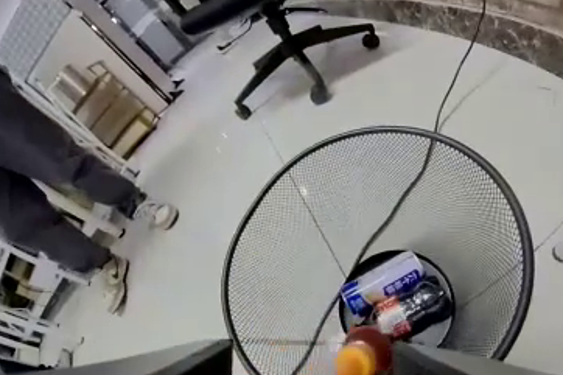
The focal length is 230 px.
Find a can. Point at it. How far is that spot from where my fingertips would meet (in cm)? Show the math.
Where the fingertips would meet: pixel (299, 333), depth ≈ 10.7 cm
Can: pixel (397, 274), depth ≈ 35.0 cm
Forward = object depth − fingertip depth = 35.0 − 10.7 = 24.3 cm
Right of the fingertips ≈ 13.8 cm
Down from the fingertips ≈ 2.8 cm
Distance = √(forward² + right² + down²) = √(24.3² + 13.8² + 2.8²) = 28.1 cm
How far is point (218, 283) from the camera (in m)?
0.579
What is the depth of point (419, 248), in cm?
39.1
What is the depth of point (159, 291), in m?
0.674
